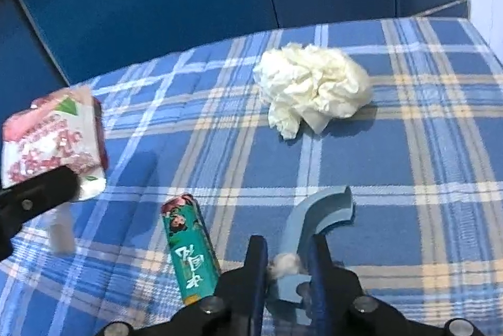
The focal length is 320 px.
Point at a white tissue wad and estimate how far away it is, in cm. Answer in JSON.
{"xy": [311, 84], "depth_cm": 18.6}
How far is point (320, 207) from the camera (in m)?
0.148
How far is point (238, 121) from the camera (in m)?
0.233
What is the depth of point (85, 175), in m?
0.145
